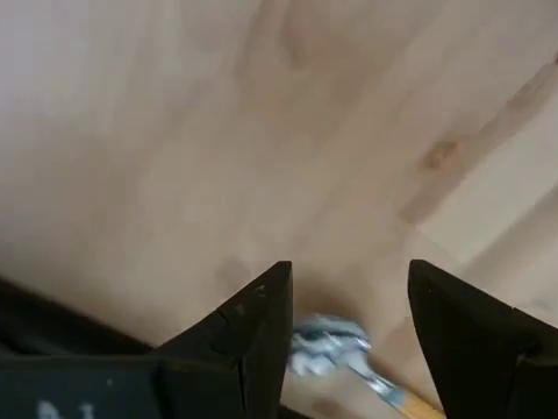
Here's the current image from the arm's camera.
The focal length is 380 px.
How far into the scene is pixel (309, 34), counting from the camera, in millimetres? about 127 mm
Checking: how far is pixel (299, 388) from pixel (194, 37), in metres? about 0.170 m
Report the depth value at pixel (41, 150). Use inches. about 5.5 in
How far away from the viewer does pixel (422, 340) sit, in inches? about 3.5 in
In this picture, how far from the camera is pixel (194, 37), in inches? about 5.0 in
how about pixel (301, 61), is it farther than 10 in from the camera no
